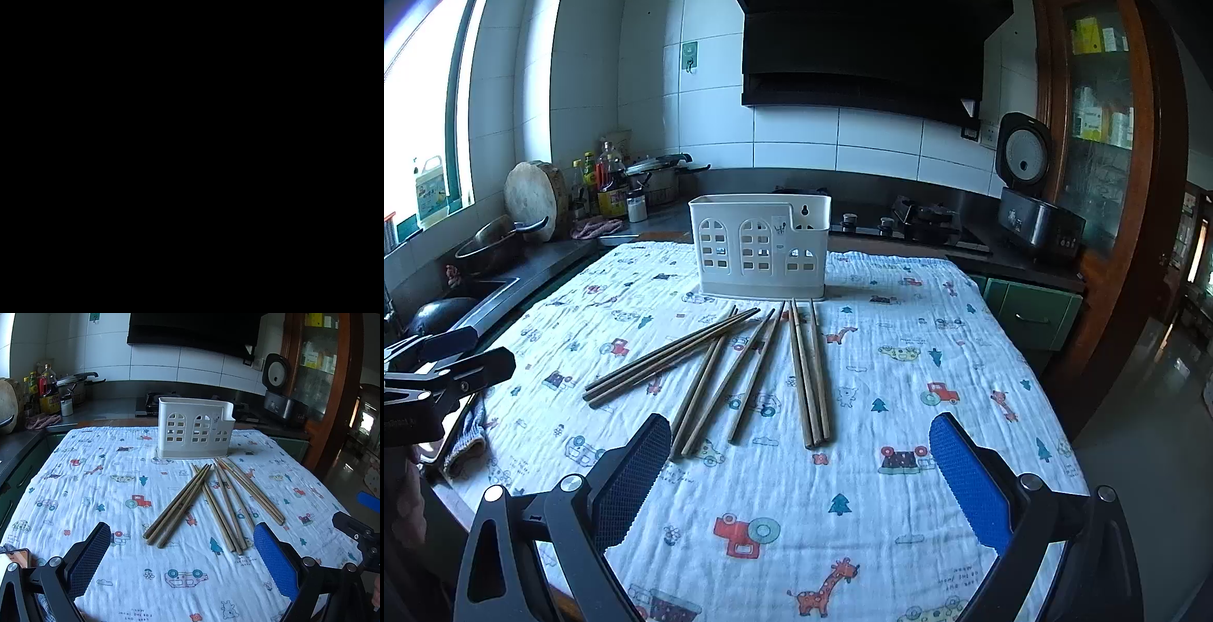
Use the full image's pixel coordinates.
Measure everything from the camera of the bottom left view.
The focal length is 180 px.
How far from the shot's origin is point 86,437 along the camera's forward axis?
0.503 m

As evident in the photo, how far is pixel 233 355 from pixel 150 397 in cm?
71.3

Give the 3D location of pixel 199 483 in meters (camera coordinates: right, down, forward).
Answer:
(0.019, 0.031, 0.355)

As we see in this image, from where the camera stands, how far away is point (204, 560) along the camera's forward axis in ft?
0.736

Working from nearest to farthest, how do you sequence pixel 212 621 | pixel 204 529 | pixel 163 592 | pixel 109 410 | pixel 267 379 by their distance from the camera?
pixel 212 621 < pixel 163 592 < pixel 204 529 < pixel 109 410 < pixel 267 379

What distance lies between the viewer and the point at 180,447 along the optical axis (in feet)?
1.444

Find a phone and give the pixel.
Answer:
(22, 558)

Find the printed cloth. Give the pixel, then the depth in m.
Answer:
[94,495], 0.298 m

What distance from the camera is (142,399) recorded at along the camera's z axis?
1034mm

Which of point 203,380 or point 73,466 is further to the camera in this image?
point 203,380

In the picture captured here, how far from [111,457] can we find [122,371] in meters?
0.914

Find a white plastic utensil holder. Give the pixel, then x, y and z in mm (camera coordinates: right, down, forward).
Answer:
[194, 429], at (11, -91, 419)

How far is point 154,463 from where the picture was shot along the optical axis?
1.388 feet

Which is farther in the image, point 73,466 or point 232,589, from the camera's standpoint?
point 73,466

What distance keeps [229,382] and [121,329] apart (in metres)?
0.895

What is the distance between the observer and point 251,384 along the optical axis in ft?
4.233

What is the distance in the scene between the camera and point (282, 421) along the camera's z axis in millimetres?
1053

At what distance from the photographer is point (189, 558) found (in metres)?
0.225

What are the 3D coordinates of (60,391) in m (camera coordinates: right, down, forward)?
(-0.741, -0.455, 0.757)

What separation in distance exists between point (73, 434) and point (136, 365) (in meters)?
0.778
